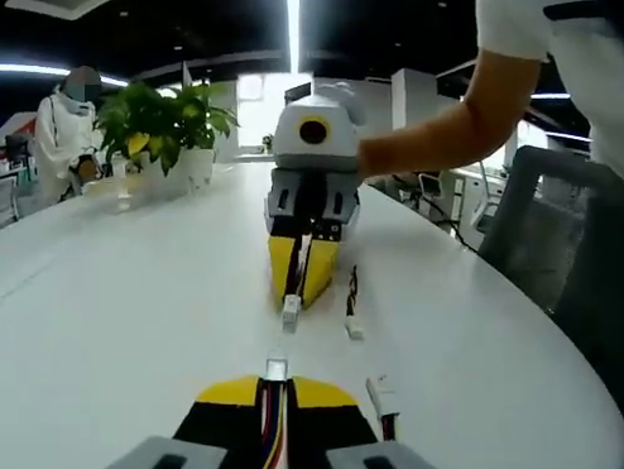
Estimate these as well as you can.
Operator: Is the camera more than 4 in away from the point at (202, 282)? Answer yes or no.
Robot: yes
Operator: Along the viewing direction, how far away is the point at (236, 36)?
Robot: roughly 132.9 in
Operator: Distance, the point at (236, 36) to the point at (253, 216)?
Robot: roughly 177.9 in
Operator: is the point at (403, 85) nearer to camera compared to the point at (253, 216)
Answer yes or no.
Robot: no
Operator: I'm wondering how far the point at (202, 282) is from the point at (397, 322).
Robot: roughly 6.4 in
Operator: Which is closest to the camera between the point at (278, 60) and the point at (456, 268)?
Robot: the point at (456, 268)
